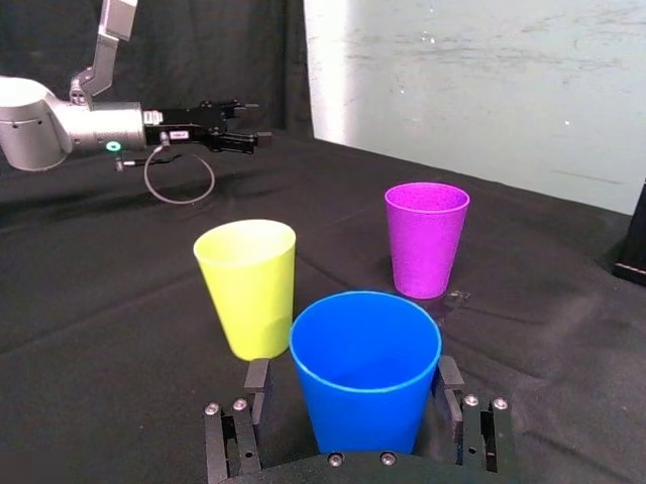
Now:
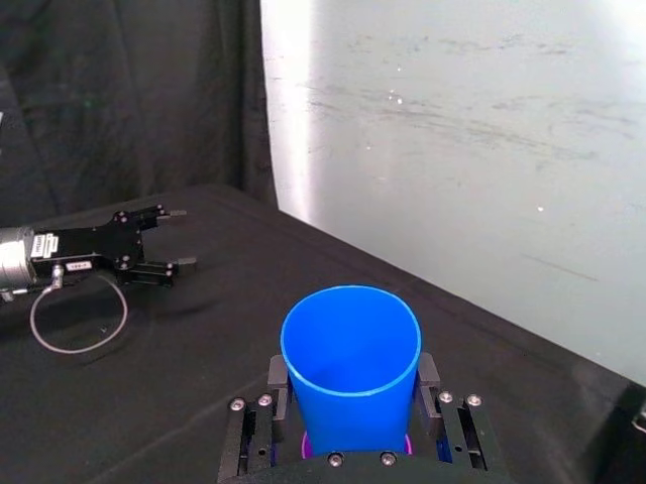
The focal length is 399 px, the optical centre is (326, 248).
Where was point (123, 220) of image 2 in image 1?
[209, 106]
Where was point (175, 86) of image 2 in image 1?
[228, 34]
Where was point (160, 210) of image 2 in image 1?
[237, 102]
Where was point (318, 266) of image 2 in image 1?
[365, 168]
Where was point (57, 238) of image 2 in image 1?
[161, 114]
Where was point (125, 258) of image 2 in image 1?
[216, 128]
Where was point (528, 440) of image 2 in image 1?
[557, 247]
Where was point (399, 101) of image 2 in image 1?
[432, 40]
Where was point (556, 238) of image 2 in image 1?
[582, 148]
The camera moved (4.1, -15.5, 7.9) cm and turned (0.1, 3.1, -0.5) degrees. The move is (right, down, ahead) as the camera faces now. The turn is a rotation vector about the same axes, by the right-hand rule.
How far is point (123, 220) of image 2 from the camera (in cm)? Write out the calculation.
In image 1: (209, 106)
Lens distortion: small
Corrected for the turn = (209, 106) rotated by (-0.1, -3.1, 0.5) degrees = (187, 103)
Parallax in y = 103 - 220 = -117 px
Pixels from centre = 103 - 248 = -145 px
Depth = (focal length * move down - pixels from centre * move ahead) / parallax = (399 * (-15.5) - (-145) * 7.9) / (-117) = (-6184.5 - (-1145.5)) / (-117) = -5039 / (-117) = 43.1 cm
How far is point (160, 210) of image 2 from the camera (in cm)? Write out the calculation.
In image 1: (237, 102)
Lens distortion: small
Corrected for the turn = (237, 102) rotated by (-0.1, -3.1, 0.5) degrees = (215, 100)
Parallax in y = 100 - 210 = -110 px
Pixels from centre = 100 - 248 = -148 px
Depth = (focal length * move down - pixels from centre * move ahead) / parallax = (399 * (-15.5) - (-148) * 7.9) / (-110) = (-6184.5 - (-1169.2)) / (-110) = -5015.3 / (-110) = 45.6 cm
